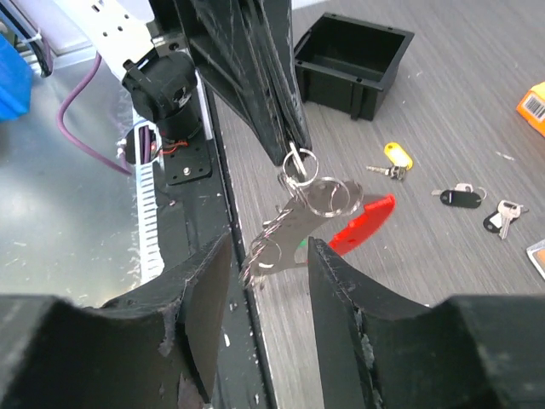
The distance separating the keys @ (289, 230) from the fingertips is 2.3 in.
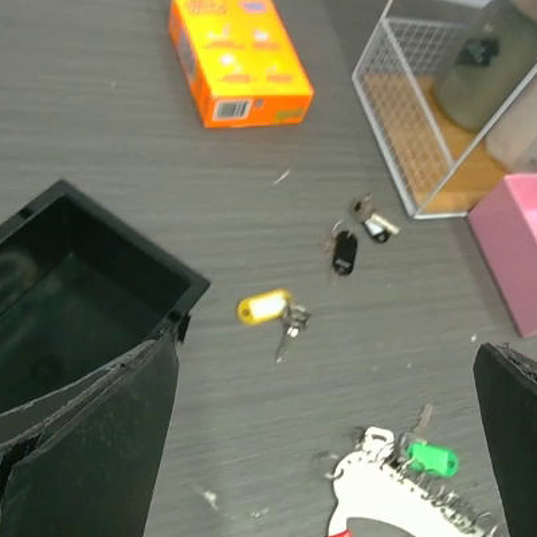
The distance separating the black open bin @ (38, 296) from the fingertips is 12.3 in.
